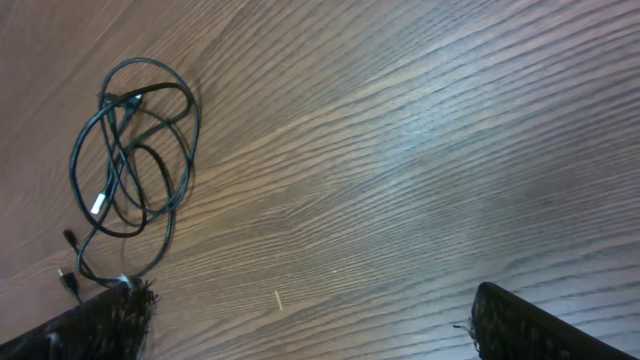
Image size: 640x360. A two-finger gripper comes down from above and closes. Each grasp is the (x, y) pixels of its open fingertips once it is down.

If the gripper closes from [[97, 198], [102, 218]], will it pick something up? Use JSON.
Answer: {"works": false, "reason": "blocked"}

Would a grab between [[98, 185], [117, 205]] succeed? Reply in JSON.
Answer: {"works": true}

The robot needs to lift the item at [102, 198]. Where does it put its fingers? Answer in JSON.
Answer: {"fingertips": [[97, 181], [118, 214]]}

